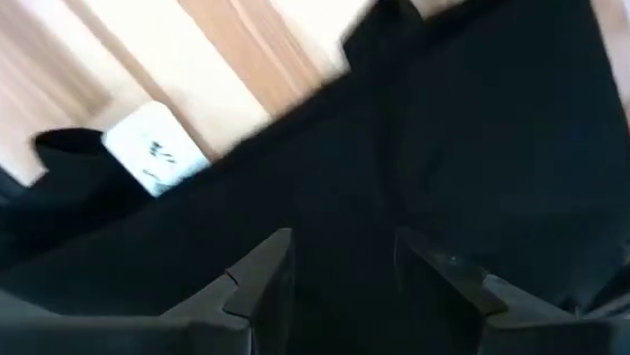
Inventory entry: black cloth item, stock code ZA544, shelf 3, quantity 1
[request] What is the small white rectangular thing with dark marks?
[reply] It looks like a tag or label with dark printing on it.
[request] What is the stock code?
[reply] The stock code is ZA544.
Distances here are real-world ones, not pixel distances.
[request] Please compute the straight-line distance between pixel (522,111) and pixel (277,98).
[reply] My estimate is 12.8cm.
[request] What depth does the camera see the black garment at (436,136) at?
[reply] Roughly 19.6cm from the viewpoint.
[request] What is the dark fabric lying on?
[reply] A striped wood-look surface.
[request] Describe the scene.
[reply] A large piece of black fabric, possibly a garment, is spread over a light and brown striped wood-look surface. A small white piece with dark marks sits at the fabric's upper left edge. Two dark gripper fingers reach in from the bottom of the view.
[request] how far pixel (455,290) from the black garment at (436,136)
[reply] Estimated: 14.1cm.
